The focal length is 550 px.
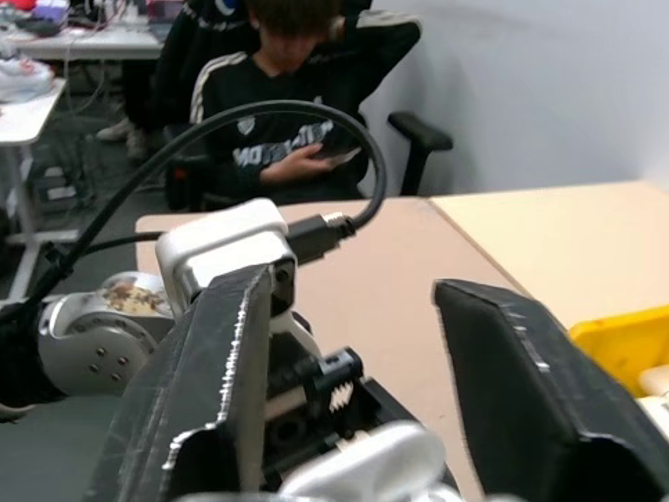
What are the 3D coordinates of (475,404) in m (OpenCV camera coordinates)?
(0.022, 0.023, 0.084)

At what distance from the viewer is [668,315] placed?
43.2cm

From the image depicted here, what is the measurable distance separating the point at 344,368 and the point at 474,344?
13.7cm

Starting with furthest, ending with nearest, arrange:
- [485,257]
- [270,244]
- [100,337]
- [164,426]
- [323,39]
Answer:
[323,39], [485,257], [100,337], [270,244], [164,426]

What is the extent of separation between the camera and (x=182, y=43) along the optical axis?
1273 millimetres

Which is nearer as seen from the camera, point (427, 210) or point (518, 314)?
point (518, 314)

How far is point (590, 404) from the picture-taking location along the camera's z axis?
6.3 cm

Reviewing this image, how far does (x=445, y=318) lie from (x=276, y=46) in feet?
3.831

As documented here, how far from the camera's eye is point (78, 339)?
0.287 metres

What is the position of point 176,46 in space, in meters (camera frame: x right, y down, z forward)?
(-0.369, -0.478, 1.266)

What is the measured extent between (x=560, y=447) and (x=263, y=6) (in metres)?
1.186

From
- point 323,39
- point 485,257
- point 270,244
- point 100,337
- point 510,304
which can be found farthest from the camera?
point 323,39

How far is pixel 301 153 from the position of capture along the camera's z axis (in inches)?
48.23

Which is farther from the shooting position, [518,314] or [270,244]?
[270,244]

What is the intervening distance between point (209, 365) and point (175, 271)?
0.134 m

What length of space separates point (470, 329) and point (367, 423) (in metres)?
0.150

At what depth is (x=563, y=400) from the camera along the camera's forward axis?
0.063 meters

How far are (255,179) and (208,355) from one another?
118.0 centimetres

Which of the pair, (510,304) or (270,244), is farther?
(270,244)

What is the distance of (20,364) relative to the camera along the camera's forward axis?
29.8cm

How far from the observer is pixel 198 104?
1225mm

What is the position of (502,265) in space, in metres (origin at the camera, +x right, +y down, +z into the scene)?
(0.190, 0.016, 0.624)

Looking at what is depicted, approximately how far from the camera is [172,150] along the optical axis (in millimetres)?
272
